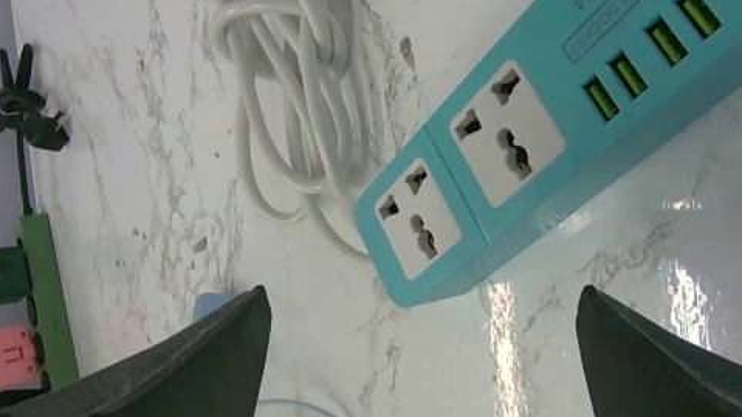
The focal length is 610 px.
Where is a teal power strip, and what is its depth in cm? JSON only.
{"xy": [671, 6], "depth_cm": 14.6}
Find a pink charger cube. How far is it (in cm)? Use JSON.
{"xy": [3, 352], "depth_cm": 66.5}
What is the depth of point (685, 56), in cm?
14.6
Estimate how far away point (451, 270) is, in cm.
20.7
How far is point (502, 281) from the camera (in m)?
0.231
